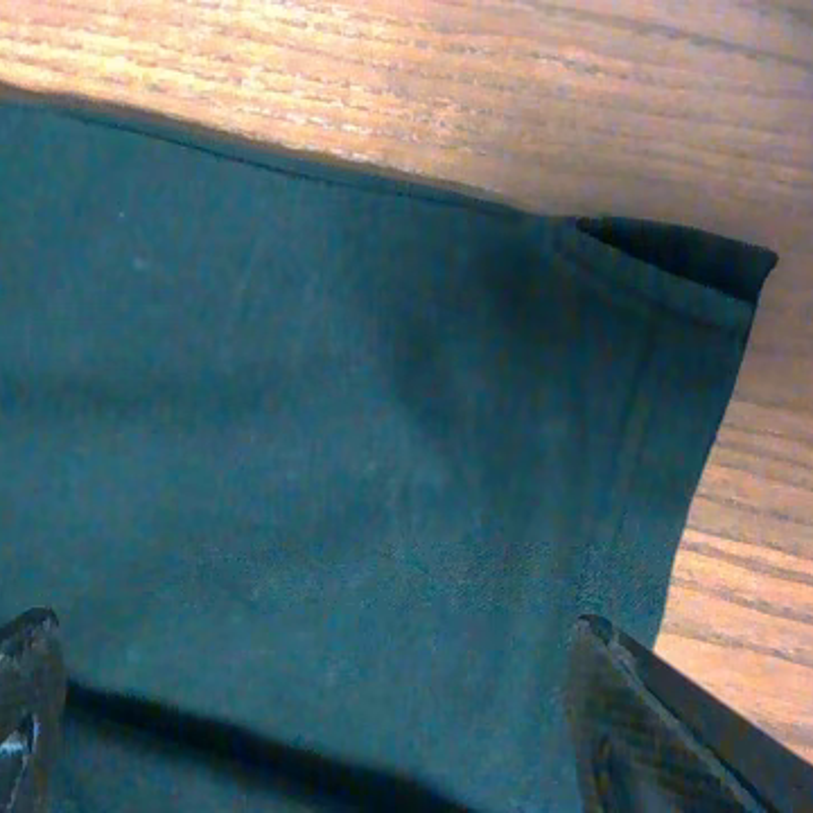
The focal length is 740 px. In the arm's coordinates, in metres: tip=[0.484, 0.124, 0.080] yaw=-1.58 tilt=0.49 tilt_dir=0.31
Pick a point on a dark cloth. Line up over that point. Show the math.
Dark cloth: pixel (235, 398)
Spot straight below the gripper: (377, 558)
Gap right in the image ≈ -0.035 m
Gap up in the image ≈ 0.039 m
Image right, in the arm's axes = (cos(yaw), sin(yaw)) = (cos(-1.58), sin(-1.58)) = (-0.009, -1.000)
Image up, in the arm's axes = (-sin(yaw), cos(yaw)) = (1.000, -0.009)
Move = gap right * image right + gap up * image up = -0.035 * (-0.009, -1.000) + 0.039 * (1.000, -0.009) = (0.039, 0.035) m
Target = tip + move = (0.484, 0.124) + (0.039, 0.035) = (0.523, 0.159) m
Distance to move = sqrt(0.039^2 + 0.035^2) = 0.052 m
Already lined up (within 0.02 m)? 0.052 >= 0.02, so no
